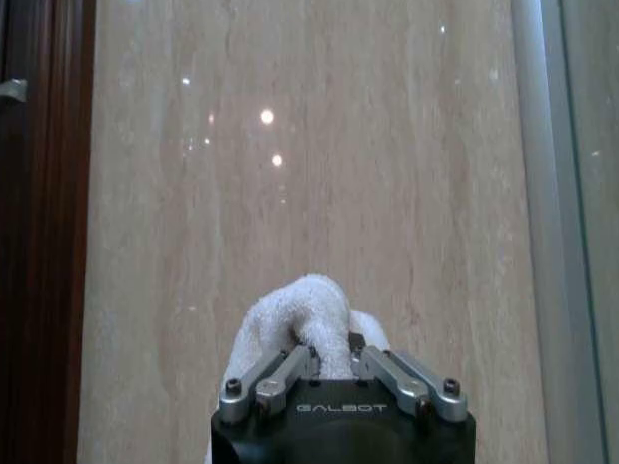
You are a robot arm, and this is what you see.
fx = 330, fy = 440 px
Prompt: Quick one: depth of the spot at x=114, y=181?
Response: ~37.1cm.

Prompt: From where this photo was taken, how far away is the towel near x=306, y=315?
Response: ~17.6cm.

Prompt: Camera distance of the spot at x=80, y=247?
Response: ~35.1cm.

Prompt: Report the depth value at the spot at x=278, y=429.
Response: ~11.7cm.

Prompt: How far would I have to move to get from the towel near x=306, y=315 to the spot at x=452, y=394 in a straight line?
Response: ~7.7cm.

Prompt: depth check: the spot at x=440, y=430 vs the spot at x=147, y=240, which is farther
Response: The spot at x=147, y=240.

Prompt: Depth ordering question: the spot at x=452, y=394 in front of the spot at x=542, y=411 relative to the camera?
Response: Yes.

